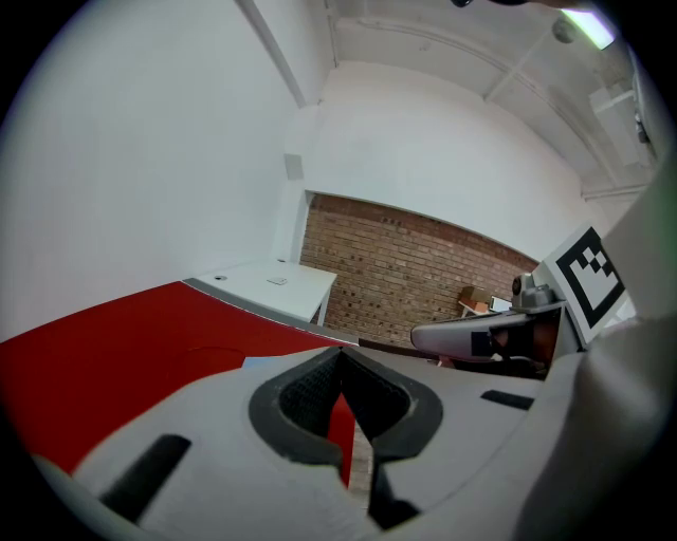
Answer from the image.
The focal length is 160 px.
**Question:** What's the depth of pixel 233,304 in this frame?
**Answer:** The depth is 0.52 m.

**Question:** I'd like to know which is nearer the camera: pixel 367,304 or pixel 194,258.
**Answer:** Pixel 194,258 is closer.

**Question:** Any idea how far pixel 347,332 is from pixel 340,180?
**Answer:** Estimated: 1.53 m.

**Question:** I need to know which is nearer the camera, pixel 354,332 or pixel 312,144.
**Answer:** Looks like pixel 312,144.

**Question:** Which one is less deep in the scene, pixel 347,332 or pixel 340,180?
**Answer:** It's pixel 340,180.

**Question:** Give an estimate of the distance between pixel 354,332 and pixel 367,304.
**Answer:** My estimate is 0.35 m.

